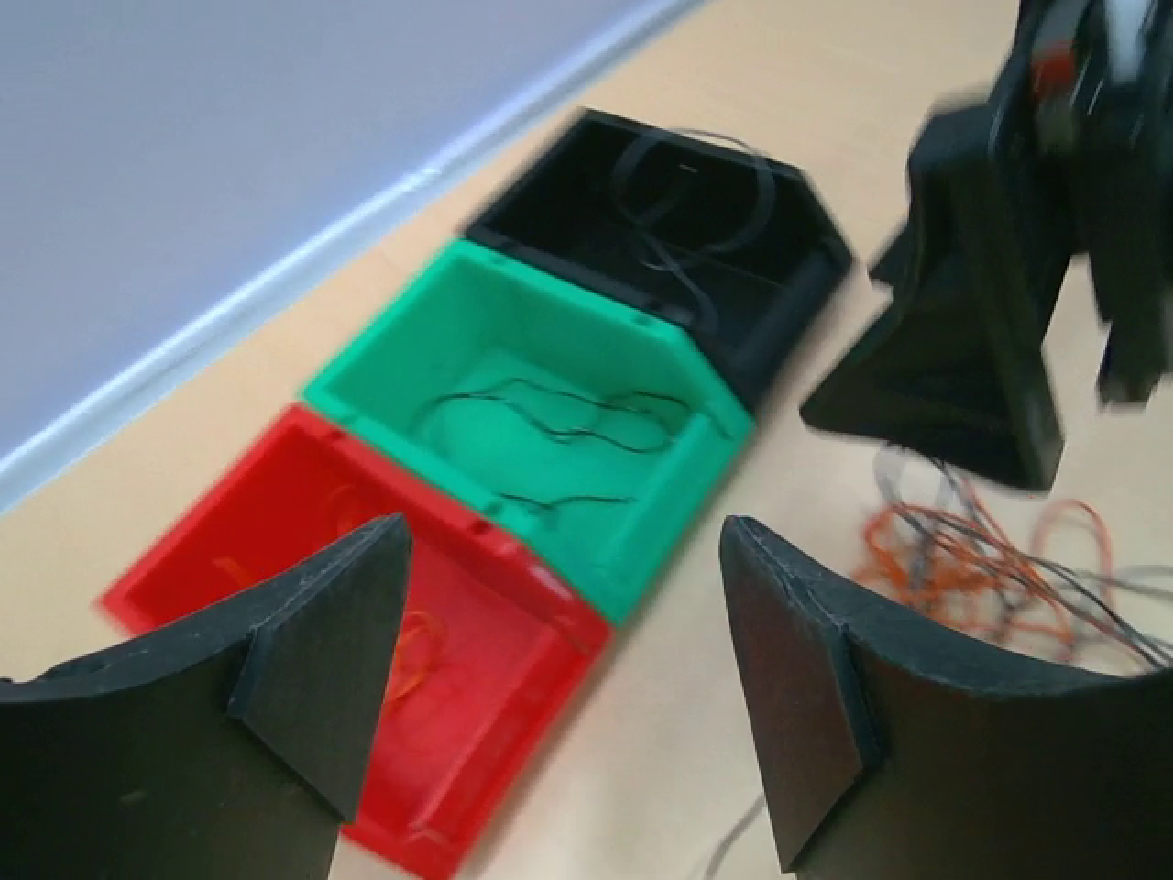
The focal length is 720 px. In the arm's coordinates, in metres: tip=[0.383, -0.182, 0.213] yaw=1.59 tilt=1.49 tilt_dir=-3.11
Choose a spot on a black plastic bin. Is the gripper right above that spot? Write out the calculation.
Black plastic bin: pixel (620, 187)
Where the gripper would land: (660, 740)
Error right in the picture ≈ -0.001 m
Error up in the picture ≈ 0.303 m
Picture right, in the arm's axes = (cos(yaw), sin(yaw)) = (cos(1.59), sin(1.59)) = (-0.019, 1.000)
Picture up, in the arm's axes = (-sin(yaw), cos(yaw)) = (-1.000, -0.019)
Move = error right · picture right + error up · picture up = -0.001 · (-0.019, 1.000) + 0.303 · (-1.000, -0.019) = (-0.303, -0.007) m
Goal = tip + move = (0.383, -0.182) + (-0.303, -0.007) = (0.080, -0.189) m
Distance to move = √((-0.303)² + (-0.007)²) = 0.303 m
Lined up (within 0.02 m)? 0.303 ≥ 0.02, so no
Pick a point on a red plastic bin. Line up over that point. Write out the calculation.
Red plastic bin: pixel (499, 640)
Where the gripper would land: (660, 740)
Error right in the picture ≈ -0.073 m
Error up in the picture ≈ 0.046 m
Picture right, in the arm's axes = (cos(yaw), sin(yaw)) = (cos(1.59), sin(1.59)) = (-0.019, 1.000)
Picture up, in the arm's axes = (-sin(yaw), cos(yaw)) = (-1.000, -0.019)
Move = error right · picture right + error up · picture up = -0.073 · (-0.019, 1.000) + 0.046 · (-1.000, -0.019) = (-0.045, -0.074) m
Goal = tip + move = (0.383, -0.182) + (-0.045, -0.074) = (0.338, -0.256) m
Distance to move = √((-0.045)² + (-0.074)²) = 0.087 m
Already lined up (within 0.02 m)? 0.087 ≥ 0.02, so no
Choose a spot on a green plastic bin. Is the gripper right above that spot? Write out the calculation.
Green plastic bin: pixel (556, 407)
Where the gripper would land: (660, 740)
Error right in the picture ≈ -0.048 m
Error up in the picture ≈ 0.177 m
Picture right, in the arm's axes = (cos(yaw), sin(yaw)) = (cos(1.59), sin(1.59)) = (-0.019, 1.000)
Picture up, in the arm's axes = (-sin(yaw), cos(yaw)) = (-1.000, -0.019)
Move = error right · picture right + error up · picture up = -0.048 · (-0.019, 1.000) + 0.177 · (-1.000, -0.019) = (-0.176, -0.051) m
Goal = tip + move = (0.383, -0.182) + (-0.176, -0.051) = (0.207, -0.233) m
Distance to move = √((-0.176)² + (-0.051)²) = 0.183 m
Lined up (within 0.02 m)? 0.183 ≥ 0.02, so no
